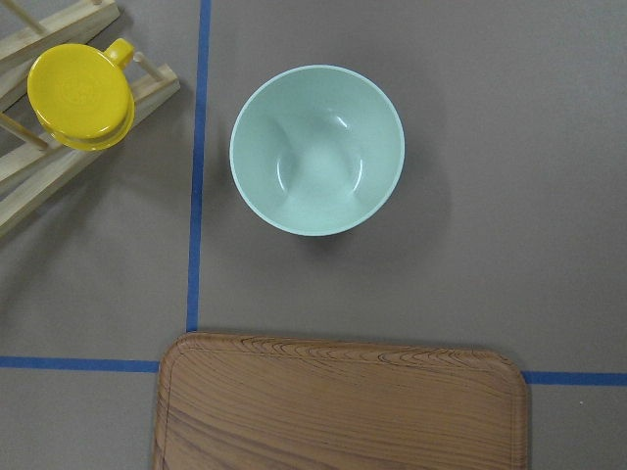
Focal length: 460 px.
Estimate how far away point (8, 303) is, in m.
0.423
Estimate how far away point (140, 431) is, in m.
0.395
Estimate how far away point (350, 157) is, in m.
0.399
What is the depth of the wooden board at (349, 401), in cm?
37.6
